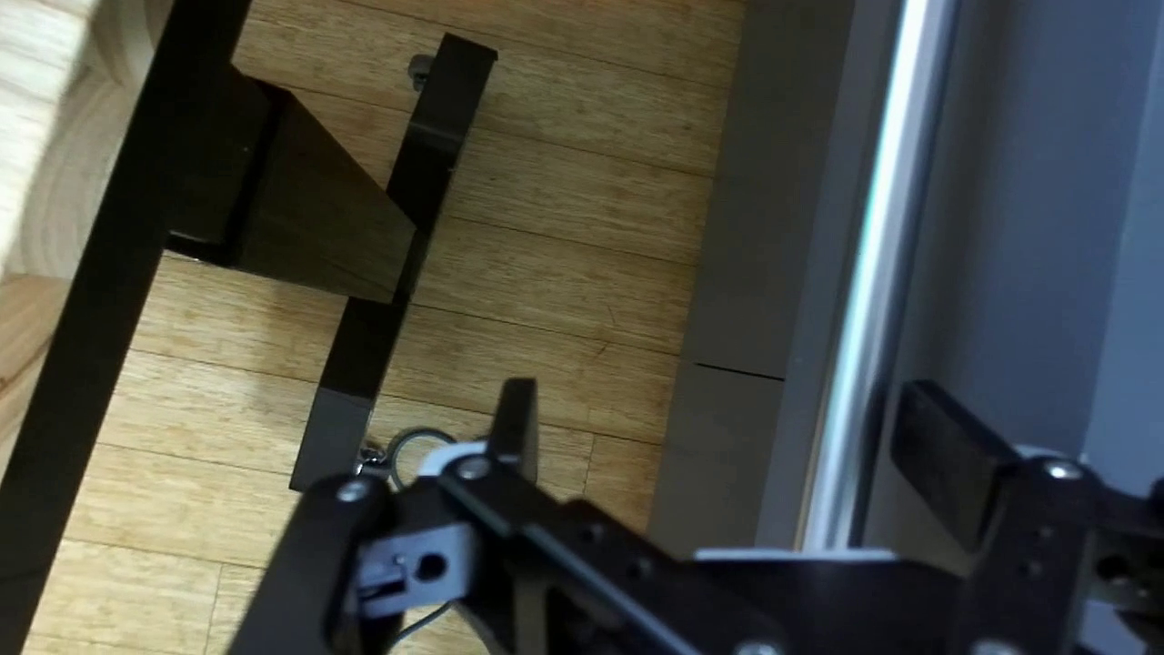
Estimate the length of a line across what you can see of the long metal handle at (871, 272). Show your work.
Physical span ≈ 1.2 cm
Edge pixels: (852, 269), (907, 279)
Span in the image = sqrt((907 - 852)^2 + (279 - 269)^2) = 56 px
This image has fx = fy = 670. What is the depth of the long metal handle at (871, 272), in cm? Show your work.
Distance from the camera = focal length * physical span / span in the image = 670 * 1.2 / 56 = 14.4 cm
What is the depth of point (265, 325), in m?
0.946
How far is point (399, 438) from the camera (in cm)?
96.7
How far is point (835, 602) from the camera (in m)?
0.087
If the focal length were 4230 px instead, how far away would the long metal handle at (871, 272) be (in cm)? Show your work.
Distance from the camera = focal length * physical span / span in the image = 4230 * 1.2 / 56 = 90.6 cm
